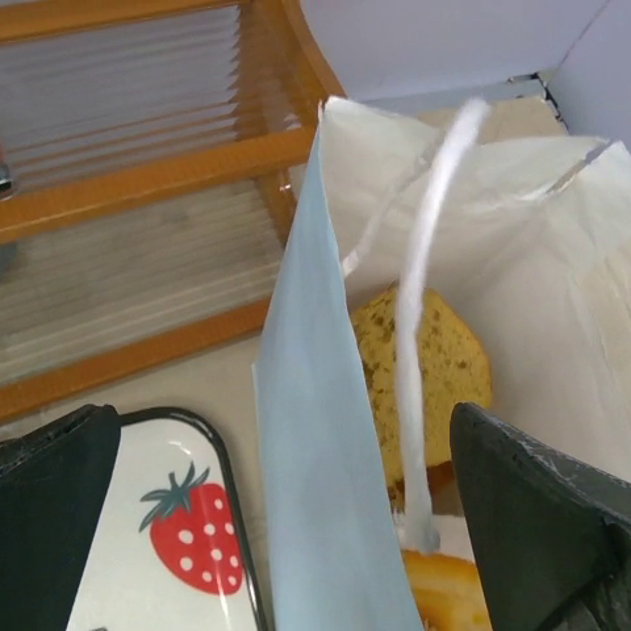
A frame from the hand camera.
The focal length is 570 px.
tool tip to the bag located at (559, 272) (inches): 6.2
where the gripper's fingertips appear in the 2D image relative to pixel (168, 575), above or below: above
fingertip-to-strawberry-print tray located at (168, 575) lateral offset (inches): 3.3 left
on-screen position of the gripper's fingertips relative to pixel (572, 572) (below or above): above
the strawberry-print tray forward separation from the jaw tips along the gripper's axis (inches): 1.5
